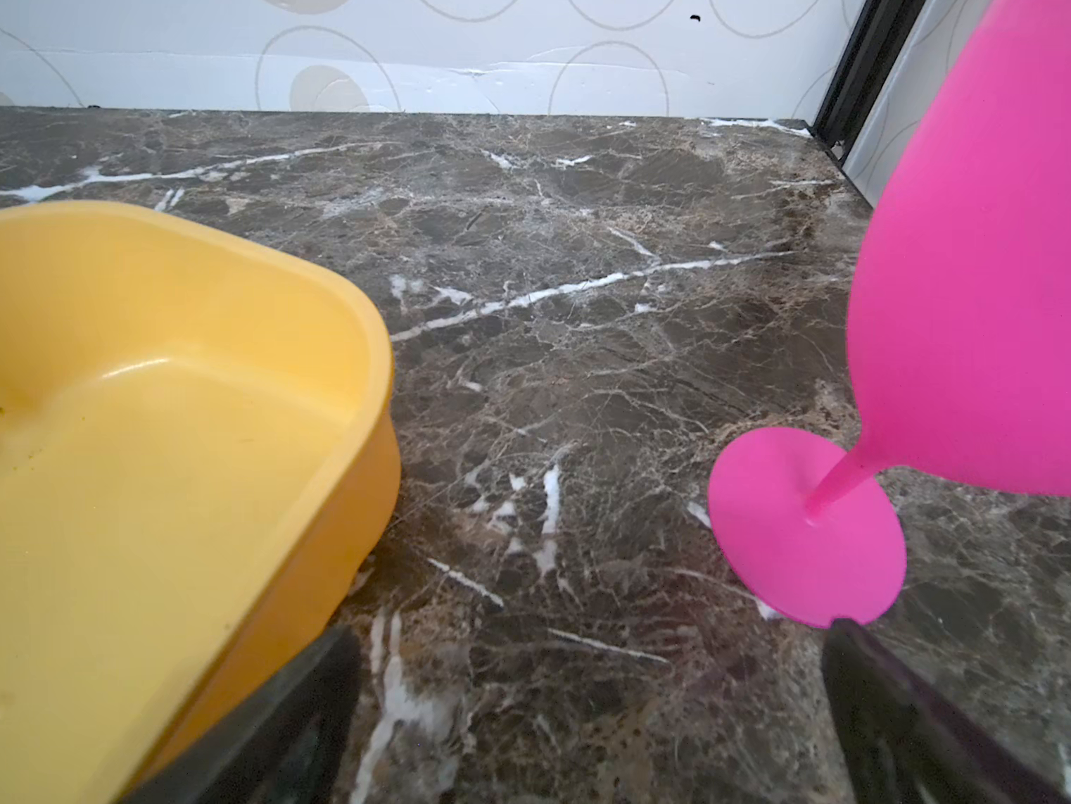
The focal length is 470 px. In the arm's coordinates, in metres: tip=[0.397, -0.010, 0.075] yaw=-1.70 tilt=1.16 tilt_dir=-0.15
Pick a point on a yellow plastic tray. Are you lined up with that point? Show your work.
Yellow plastic tray: pixel (157, 453)
Going straight down, the gripper lands at: (572, 698)
Offset right in the image ≈ -0.152 m
Offset up in the image ≈ 0.069 m
Image right, in the arm's axes = (cos(yaw), sin(yaw)) = (cos(-1.70), sin(-1.70)) = (-0.129, -0.992)
Image up, in the arm's axes = (-sin(yaw), cos(yaw)) = (0.992, -0.129)
Move = offset right · image right + offset up · image up = -0.152 · (-0.129, -0.992) + 0.069 · (0.992, -0.129) = (0.088, 0.142) m
Target = tip + move = (0.397, -0.010) + (0.088, 0.142) = (0.485, 0.132) m
Distance to move = √(0.088² + 0.142²) = 0.167 m
Lined up (within 0.02 m)? 0.167 ≥ 0.02, so no
